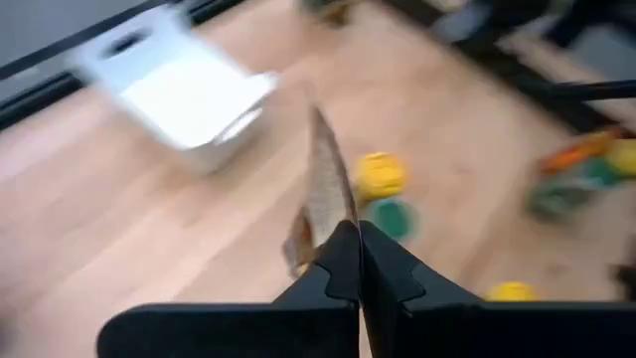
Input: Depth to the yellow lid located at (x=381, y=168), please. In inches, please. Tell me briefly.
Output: Depth: 12.9 inches.
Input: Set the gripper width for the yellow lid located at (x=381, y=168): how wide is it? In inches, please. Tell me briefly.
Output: About 1.9 inches, judging by the image.
